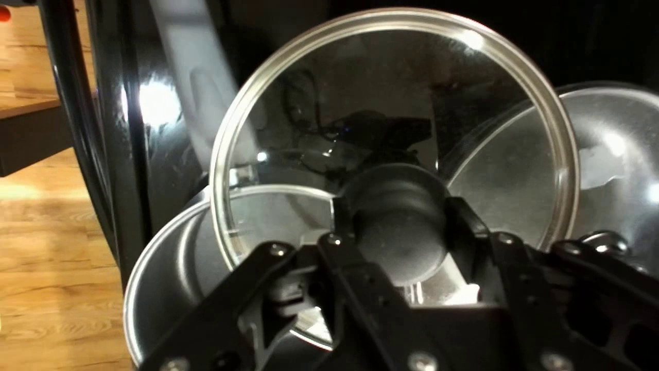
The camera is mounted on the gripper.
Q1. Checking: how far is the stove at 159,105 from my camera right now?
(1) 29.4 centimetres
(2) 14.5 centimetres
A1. 1

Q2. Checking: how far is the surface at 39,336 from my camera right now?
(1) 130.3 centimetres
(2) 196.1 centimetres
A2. 1

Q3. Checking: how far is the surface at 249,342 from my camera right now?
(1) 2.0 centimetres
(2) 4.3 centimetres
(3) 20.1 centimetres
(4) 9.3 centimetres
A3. 4

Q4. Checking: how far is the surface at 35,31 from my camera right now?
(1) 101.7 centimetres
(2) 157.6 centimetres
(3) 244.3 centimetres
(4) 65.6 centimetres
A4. 1

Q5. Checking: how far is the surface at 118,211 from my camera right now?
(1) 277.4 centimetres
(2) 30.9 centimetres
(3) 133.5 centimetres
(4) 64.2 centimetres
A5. 2

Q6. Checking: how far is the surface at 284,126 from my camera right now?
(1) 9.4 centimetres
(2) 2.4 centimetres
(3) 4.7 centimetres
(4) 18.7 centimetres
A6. 4

